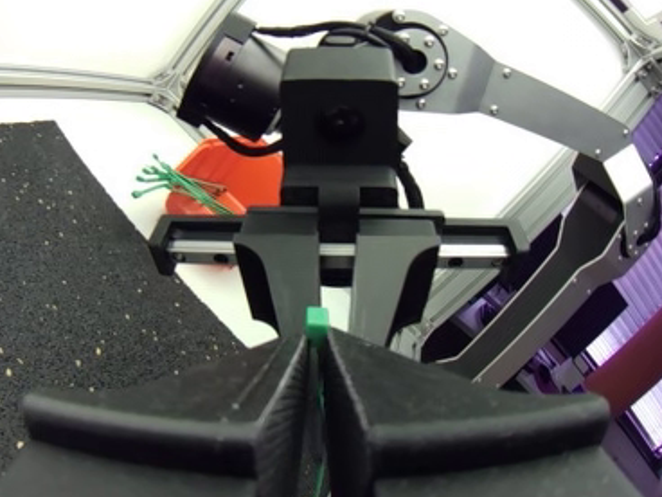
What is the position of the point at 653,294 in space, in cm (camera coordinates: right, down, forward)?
(221.4, 34.6, 214.2)

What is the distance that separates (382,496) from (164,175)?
0.478 metres

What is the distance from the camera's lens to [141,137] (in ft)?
2.125

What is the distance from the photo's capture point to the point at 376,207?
0.164 metres

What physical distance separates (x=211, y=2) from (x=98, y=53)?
0.892 ft

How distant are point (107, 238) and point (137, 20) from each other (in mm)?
456

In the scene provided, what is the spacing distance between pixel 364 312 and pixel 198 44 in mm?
825

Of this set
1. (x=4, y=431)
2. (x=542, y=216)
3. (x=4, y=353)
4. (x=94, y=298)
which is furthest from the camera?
(x=542, y=216)

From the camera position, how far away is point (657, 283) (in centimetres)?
211.5

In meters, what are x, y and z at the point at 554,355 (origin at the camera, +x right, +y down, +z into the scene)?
(1.135, 0.552, 1.800)

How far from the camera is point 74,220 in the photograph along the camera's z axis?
39.2 cm

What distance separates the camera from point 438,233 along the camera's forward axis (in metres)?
0.166

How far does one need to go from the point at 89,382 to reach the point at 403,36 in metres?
0.348

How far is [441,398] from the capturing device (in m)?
0.050

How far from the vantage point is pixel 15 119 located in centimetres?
42.1

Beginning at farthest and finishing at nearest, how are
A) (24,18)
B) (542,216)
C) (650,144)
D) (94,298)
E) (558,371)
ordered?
(650,144) > (558,371) > (542,216) > (24,18) > (94,298)

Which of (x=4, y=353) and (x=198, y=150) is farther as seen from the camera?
(x=198, y=150)

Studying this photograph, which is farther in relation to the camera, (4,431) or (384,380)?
(4,431)

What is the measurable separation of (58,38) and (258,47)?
54.2 centimetres

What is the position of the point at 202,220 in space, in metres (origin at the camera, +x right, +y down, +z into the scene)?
(-0.056, -0.012, 0.172)

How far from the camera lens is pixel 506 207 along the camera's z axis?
0.711 m

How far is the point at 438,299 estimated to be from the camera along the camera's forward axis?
76.6 cm

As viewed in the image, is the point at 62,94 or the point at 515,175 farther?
the point at 515,175
